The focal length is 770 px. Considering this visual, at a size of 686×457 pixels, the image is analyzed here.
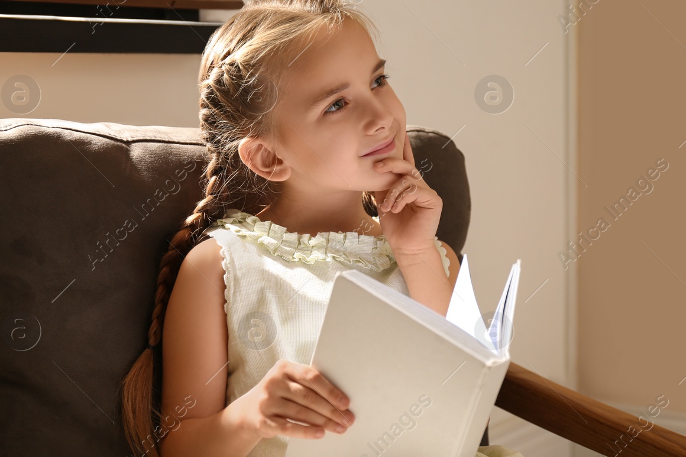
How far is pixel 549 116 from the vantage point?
6.41 ft

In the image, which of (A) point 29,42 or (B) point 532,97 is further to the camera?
(B) point 532,97

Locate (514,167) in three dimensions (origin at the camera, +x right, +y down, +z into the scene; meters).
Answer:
(0.42, -0.15, 1.88)

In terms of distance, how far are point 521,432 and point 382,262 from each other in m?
1.13

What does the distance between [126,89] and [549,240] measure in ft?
4.01

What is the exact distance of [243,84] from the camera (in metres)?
0.98

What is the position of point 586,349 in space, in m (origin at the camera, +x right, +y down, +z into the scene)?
(0.67, 0.33, 2.09)

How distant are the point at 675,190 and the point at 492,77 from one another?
55 centimetres

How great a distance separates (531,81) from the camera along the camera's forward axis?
1.89 m

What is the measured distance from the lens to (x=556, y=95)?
197cm

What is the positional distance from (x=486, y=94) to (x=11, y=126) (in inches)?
46.0

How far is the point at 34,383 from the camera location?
2.78 feet

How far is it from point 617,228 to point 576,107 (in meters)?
0.33

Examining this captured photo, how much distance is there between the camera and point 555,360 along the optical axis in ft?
6.84

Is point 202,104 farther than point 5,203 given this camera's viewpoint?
Yes

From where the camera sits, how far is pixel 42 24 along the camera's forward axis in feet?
3.56

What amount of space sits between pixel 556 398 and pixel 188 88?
2.49 feet

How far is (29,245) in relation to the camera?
0.84 m

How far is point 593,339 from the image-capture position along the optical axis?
2073mm

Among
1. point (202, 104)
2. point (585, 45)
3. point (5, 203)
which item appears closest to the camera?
point (5, 203)

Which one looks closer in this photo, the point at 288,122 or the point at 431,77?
the point at 288,122

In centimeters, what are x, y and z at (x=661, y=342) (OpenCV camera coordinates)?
(81, 29, 194)

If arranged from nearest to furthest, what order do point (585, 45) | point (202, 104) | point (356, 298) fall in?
point (356, 298), point (202, 104), point (585, 45)
